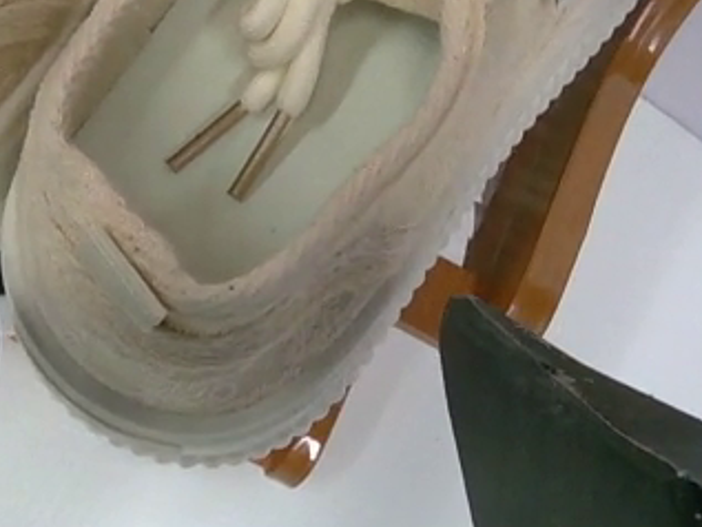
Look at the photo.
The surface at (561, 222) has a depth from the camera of 21 centimetres.
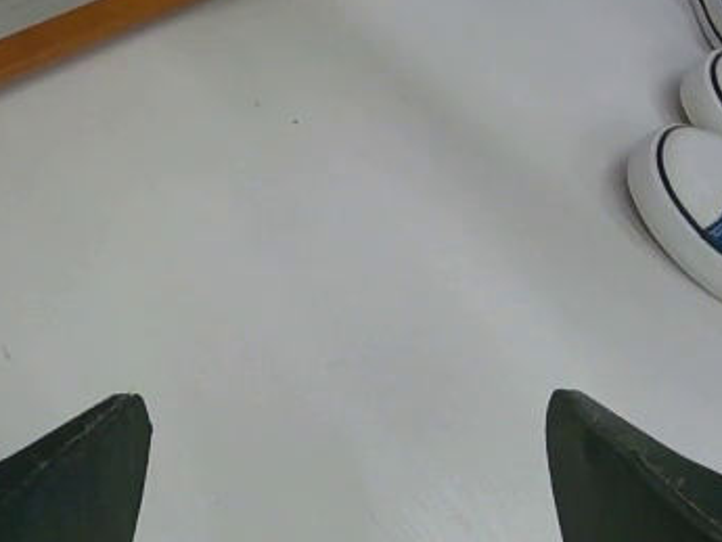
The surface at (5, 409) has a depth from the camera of 35 centimetres.
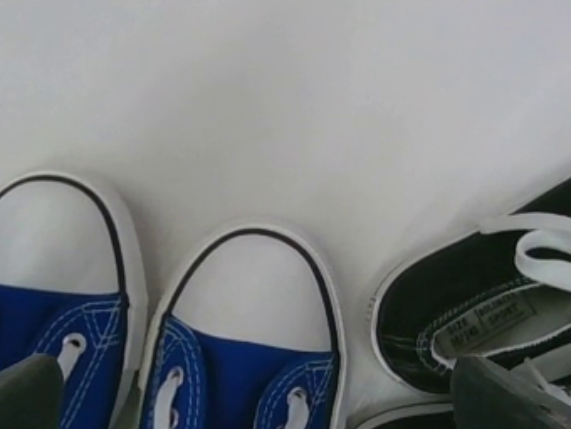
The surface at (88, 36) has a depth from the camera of 33 centimetres.
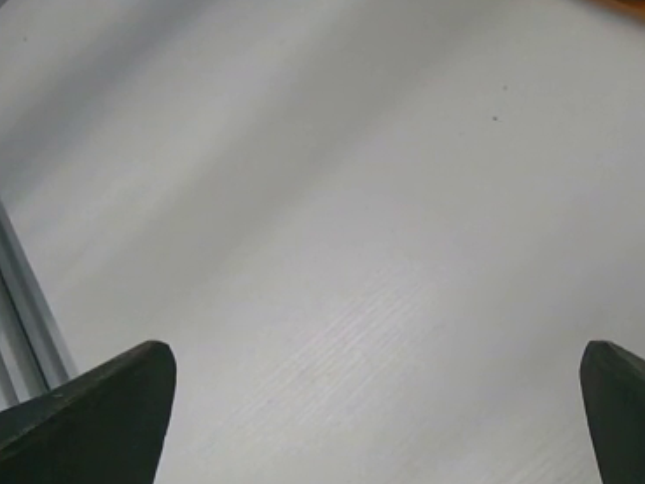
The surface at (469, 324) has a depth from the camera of 39 centimetres.
